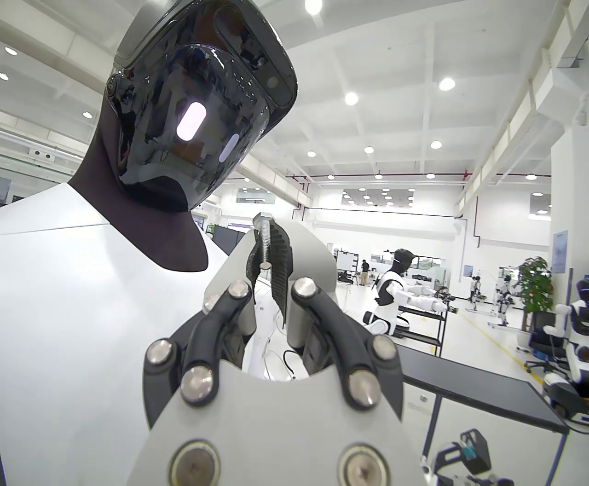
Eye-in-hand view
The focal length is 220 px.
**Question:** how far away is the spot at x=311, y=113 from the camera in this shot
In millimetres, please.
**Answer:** 5095 millimetres

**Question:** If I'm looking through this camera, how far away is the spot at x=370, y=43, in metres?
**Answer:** 3.340 metres

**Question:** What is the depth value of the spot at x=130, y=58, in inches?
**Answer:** 6.9 inches

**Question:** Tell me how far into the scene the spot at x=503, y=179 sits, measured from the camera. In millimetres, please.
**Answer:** 5242 millimetres

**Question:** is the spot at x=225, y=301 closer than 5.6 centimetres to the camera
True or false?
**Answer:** false

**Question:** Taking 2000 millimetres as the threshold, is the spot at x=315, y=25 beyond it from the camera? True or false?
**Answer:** true

